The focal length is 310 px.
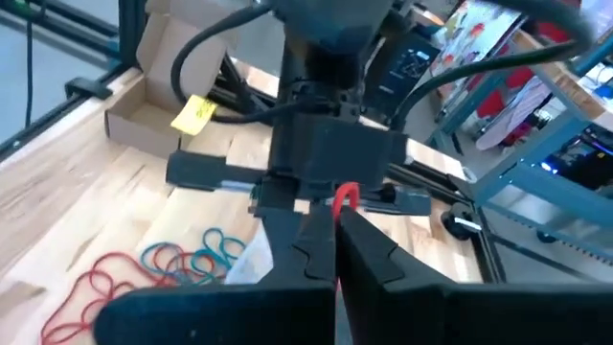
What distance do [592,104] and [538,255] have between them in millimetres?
1386

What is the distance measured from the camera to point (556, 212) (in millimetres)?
1477

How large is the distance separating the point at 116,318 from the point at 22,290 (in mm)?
370

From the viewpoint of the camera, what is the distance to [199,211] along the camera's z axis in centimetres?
42.2

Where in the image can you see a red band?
[342,197]

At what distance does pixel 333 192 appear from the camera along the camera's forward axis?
20.6 centimetres

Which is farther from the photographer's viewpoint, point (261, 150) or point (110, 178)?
point (261, 150)

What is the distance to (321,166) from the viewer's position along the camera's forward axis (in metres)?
0.154

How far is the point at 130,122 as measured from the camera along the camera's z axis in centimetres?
41.8

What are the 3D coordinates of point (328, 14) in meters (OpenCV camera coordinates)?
(0.010, -0.073, 0.146)

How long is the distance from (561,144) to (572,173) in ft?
6.390

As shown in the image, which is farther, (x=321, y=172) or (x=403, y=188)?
(x=403, y=188)

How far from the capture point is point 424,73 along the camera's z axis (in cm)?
216.0

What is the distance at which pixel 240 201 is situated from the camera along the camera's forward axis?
45.9 centimetres

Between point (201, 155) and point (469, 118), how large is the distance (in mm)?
3140

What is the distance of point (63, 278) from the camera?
12.31 inches

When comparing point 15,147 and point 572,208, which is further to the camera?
point 572,208

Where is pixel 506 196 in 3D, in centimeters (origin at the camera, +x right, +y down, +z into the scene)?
(91.6, 11.8, 141.6)
